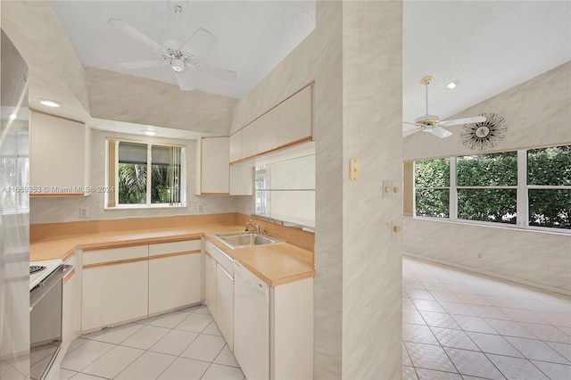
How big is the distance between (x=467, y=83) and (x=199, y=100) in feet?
12.7

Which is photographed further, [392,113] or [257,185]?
[257,185]

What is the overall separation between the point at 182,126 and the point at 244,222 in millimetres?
1513

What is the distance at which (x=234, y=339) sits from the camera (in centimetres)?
189

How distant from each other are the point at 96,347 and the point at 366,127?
292 centimetres

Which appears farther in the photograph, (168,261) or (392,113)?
(168,261)

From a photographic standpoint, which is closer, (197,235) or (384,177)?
(384,177)

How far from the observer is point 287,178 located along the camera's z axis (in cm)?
242

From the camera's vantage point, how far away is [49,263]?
1.64 metres

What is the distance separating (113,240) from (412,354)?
120 inches

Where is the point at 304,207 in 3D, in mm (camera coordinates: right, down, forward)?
(181, 164, 2152)

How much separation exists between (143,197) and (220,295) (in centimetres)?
191

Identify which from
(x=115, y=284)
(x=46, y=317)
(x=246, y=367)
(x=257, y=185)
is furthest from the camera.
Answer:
(x=257, y=185)

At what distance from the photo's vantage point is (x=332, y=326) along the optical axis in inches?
54.9

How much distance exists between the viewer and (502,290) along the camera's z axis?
10.8 feet

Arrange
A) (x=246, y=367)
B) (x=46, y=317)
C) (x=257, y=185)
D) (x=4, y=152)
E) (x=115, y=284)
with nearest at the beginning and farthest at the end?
(x=4, y=152) → (x=46, y=317) → (x=246, y=367) → (x=115, y=284) → (x=257, y=185)

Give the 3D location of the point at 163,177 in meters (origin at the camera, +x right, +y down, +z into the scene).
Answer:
(-1.76, -0.19, 3.29)

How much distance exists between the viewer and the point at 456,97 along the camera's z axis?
3809 millimetres

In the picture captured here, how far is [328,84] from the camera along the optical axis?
1408mm

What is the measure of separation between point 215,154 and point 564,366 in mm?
3980

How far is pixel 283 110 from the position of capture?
6.17 ft

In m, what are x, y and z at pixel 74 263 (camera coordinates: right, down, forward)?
(-1.93, 0.67, 2.09)

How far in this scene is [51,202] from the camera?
255 centimetres
